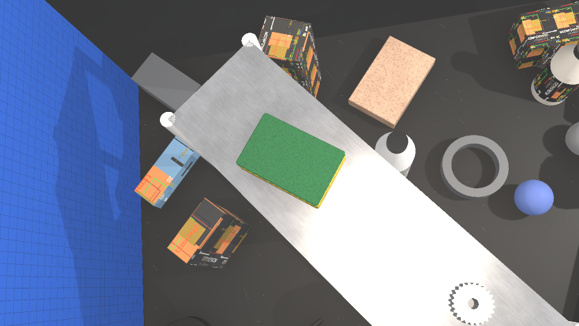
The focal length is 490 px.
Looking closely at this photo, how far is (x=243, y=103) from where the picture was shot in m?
0.629

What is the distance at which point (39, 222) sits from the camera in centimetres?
66.6

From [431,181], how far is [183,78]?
0.470 meters

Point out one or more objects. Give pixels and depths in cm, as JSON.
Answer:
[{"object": "box", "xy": [292, 50], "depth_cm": 70.7}, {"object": "block", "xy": [165, 82], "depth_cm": 87.3}]

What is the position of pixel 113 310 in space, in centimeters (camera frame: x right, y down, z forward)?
(-29.7, 24.9, 83.0)

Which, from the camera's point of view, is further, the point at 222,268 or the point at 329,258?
the point at 222,268

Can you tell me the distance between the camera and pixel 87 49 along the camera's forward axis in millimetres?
860

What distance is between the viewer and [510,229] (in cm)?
78.7

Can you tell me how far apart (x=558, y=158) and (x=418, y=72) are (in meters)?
0.272

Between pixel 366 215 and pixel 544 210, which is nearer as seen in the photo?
pixel 366 215

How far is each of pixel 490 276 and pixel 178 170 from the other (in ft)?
1.764

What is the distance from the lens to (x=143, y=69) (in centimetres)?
88.6

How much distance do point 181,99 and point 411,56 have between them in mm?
412

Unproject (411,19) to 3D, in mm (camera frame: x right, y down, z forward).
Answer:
(465, -547, 1851)

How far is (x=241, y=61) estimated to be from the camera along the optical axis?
644mm

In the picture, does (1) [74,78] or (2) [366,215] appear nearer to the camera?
(2) [366,215]

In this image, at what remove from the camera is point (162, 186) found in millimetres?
855

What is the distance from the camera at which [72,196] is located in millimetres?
754
